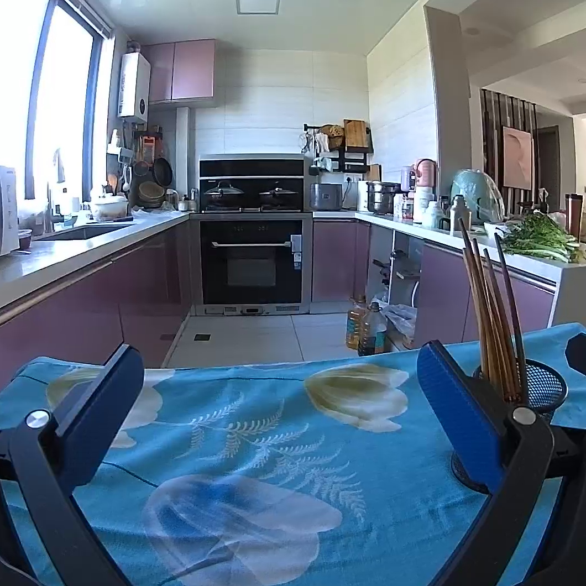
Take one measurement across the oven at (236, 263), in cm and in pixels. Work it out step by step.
Real span ≈ 90.4 cm
Edge pixels: (192, 263), (311, 263)
Span in pixels = 311 − 192 = 119 px
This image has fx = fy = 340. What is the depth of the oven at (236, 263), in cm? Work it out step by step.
Distance = focal length × real span ÷ span in pixels = 340 × 90.4 ÷ 119 = 258.3 cm
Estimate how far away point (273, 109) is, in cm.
290.8
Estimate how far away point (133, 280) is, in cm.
131.2
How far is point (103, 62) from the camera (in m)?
2.01
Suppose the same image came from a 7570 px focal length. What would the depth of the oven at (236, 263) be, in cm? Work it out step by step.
Distance = focal length × real span ÷ span in pixels = 7570 × 90.4 ÷ 119 = 5750.7 cm
